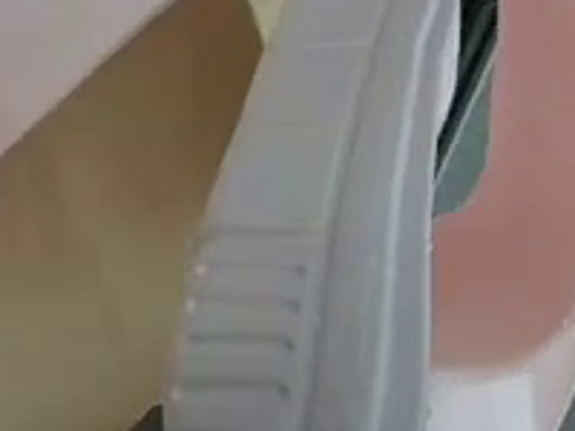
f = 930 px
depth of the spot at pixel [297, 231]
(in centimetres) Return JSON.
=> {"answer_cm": 9.1}
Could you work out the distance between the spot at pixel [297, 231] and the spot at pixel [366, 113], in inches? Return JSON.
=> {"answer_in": 0.6}
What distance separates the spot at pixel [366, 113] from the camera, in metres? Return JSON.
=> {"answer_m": 0.099}
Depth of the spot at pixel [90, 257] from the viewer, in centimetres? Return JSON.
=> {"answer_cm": 24.5}
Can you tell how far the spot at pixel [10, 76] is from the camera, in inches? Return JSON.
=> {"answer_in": 7.6}
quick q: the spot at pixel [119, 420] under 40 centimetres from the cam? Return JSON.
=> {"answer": true}
